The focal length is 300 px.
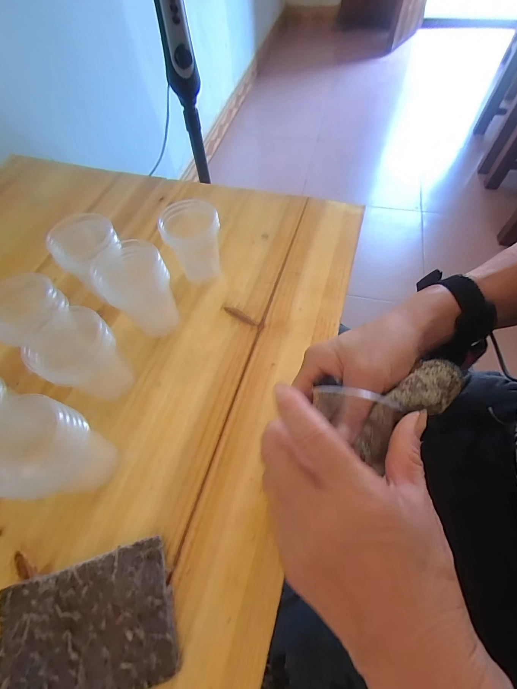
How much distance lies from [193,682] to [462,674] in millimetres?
179

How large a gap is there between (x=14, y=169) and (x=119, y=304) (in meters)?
0.420

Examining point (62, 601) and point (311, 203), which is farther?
point (311, 203)

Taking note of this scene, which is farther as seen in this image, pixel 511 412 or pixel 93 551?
pixel 511 412

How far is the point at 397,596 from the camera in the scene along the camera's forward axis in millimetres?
139

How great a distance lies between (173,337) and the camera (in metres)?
0.350

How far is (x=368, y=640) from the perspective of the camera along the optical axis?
14.2 centimetres

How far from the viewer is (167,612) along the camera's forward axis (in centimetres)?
22.4

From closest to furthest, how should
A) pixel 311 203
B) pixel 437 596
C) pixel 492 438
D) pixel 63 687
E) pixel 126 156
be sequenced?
pixel 437 596
pixel 63 687
pixel 492 438
pixel 311 203
pixel 126 156

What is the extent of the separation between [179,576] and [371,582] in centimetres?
16.5

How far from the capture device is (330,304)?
0.358 m

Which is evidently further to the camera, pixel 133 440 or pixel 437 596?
pixel 133 440

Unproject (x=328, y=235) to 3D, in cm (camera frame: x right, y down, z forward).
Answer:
(9.5, -14.9, 41.5)

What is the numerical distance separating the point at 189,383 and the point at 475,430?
0.956ft

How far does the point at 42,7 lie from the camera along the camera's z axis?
58.0 centimetres

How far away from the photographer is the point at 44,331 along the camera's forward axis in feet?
0.901

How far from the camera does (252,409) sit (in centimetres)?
29.8

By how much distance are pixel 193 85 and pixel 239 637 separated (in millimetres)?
1011

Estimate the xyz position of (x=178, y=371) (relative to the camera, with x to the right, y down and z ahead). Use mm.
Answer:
(-85, 29, 325)

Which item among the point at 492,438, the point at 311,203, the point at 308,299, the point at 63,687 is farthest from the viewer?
the point at 311,203

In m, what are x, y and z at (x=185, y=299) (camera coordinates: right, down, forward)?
(-0.089, -0.055, 0.374)

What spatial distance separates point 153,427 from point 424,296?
27.0cm

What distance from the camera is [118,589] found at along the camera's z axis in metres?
0.226
